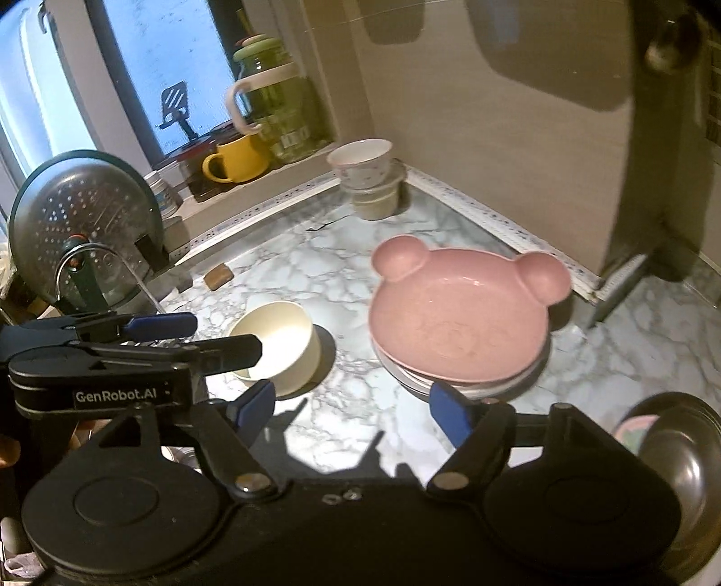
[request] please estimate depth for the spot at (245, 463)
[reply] 6.1 centimetres
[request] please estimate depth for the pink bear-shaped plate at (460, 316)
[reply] 36.8 centimetres
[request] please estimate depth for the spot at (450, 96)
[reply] 36.2 centimetres
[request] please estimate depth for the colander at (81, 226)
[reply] 42.6 centimetres
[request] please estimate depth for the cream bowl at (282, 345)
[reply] 43.2 centimetres
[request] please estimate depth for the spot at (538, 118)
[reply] 26.6 centimetres
